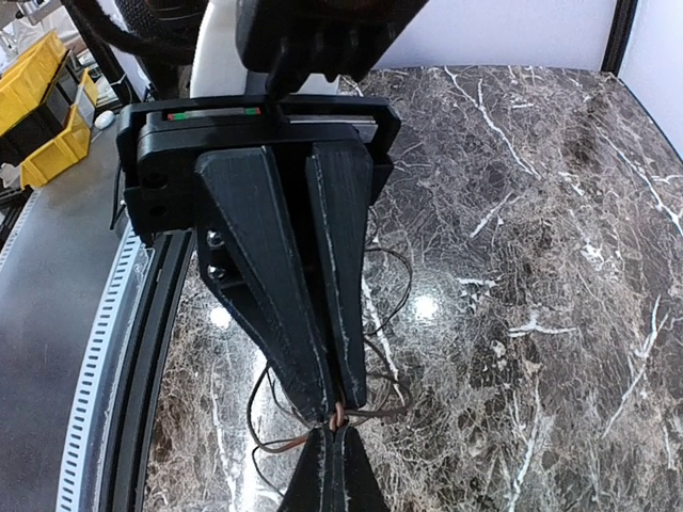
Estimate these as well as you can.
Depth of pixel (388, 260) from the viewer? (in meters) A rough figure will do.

0.37

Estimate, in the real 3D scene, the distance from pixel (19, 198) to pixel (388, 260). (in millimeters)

781

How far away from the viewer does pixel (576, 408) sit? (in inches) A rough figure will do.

10

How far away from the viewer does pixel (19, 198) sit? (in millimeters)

590

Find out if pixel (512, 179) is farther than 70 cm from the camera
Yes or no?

no

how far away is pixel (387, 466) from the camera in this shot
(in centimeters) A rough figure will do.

26

